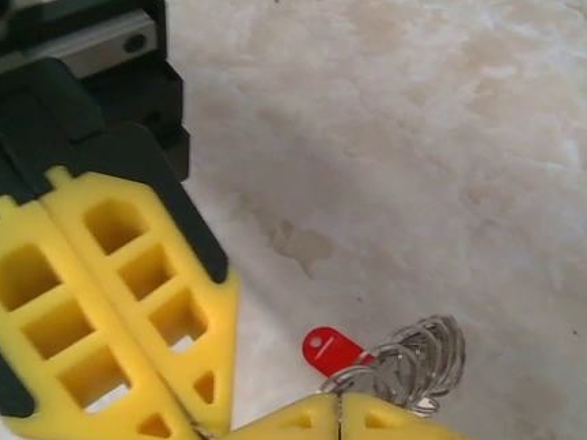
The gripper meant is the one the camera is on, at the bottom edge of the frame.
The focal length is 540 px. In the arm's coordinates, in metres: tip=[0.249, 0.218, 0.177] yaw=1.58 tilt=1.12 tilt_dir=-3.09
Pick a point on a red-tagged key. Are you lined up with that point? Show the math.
Red-tagged key: pixel (332, 348)
Spot straight below the gripper: below the image
Offset right in the image ≈ -0.017 m
Offset up in the image ≈ 0.089 m
Image right, in the arm's axes = (cos(yaw), sin(yaw)) = (cos(1.58), sin(1.58)) = (-0.009, 1.000)
Image up, in the arm's axes = (-sin(yaw), cos(yaw)) = (-1.000, -0.009)
Move = offset right × image right + offset up × image up = -0.017 × (-0.009, 1.000) + 0.089 × (-1.000, -0.009) = (-0.089, -0.018) m
Goal = tip + move = (0.249, 0.218) + (-0.089, -0.018) = (0.160, 0.200) m
Length of the move = √((-0.089)² + (-0.018)²) = 0.091 m
Lined up (within 0.02 m)? 0.091 ≥ 0.02, so no
